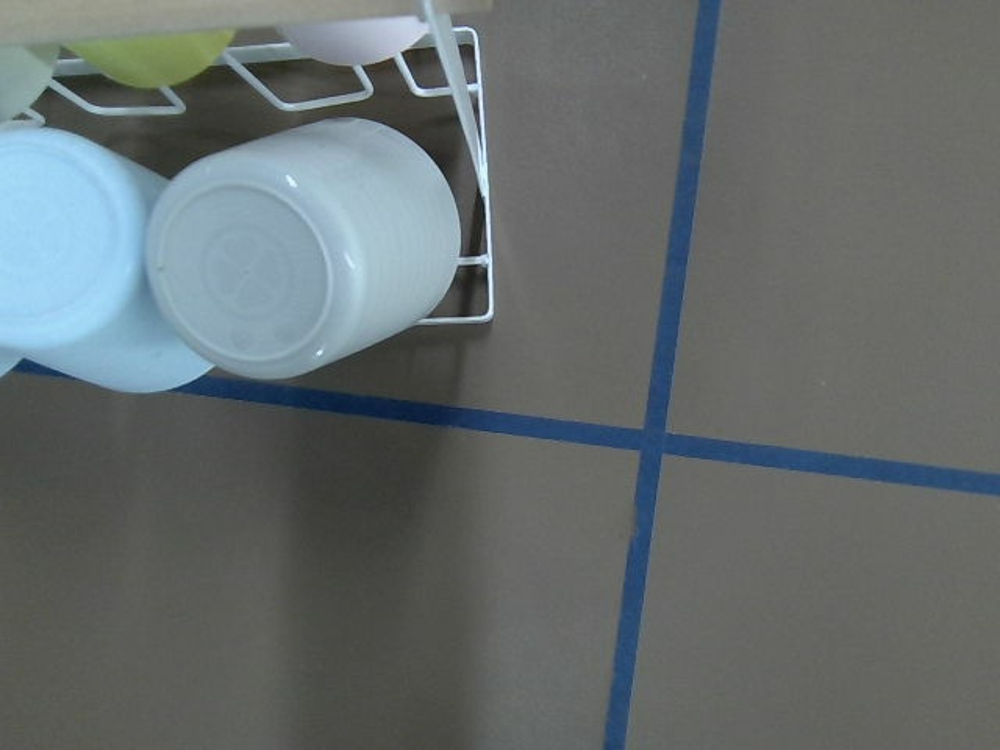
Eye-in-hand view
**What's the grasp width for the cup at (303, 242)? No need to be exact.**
approx. 0.06 metres

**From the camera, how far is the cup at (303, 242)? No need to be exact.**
approx. 0.17 metres

